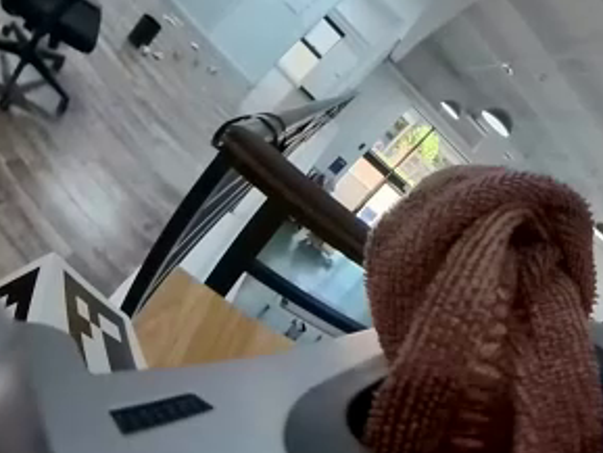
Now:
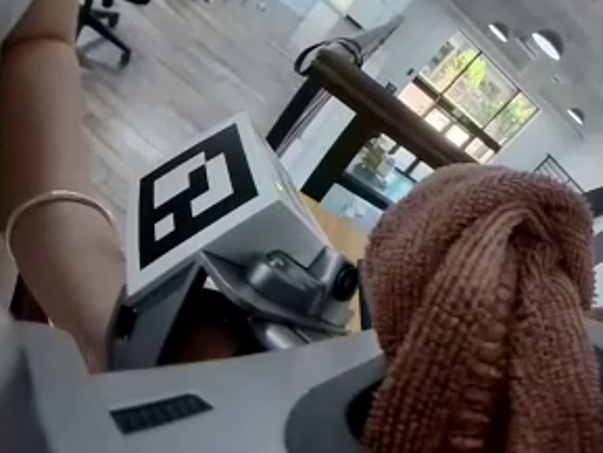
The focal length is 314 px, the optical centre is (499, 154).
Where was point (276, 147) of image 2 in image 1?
[184, 226]
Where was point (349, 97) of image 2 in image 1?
[261, 180]
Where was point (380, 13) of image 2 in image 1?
[334, 86]
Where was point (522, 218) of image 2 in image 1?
on the gripper
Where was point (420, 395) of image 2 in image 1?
on the gripper
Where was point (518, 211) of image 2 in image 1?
on the gripper
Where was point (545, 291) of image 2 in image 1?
on the gripper
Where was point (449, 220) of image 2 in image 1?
on the gripper
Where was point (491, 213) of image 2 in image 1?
on the gripper
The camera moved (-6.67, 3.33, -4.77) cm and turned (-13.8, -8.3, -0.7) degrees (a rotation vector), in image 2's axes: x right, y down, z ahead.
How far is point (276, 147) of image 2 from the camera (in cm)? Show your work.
Match in image 1: (184, 226)
Lens distortion: too large to triangulate
Depth by eye ~ 66.1 cm
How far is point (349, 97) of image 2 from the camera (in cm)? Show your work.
Match in image 1: (261, 180)
Lens distortion: too large to triangulate
Depth by eye ~ 65.4 cm
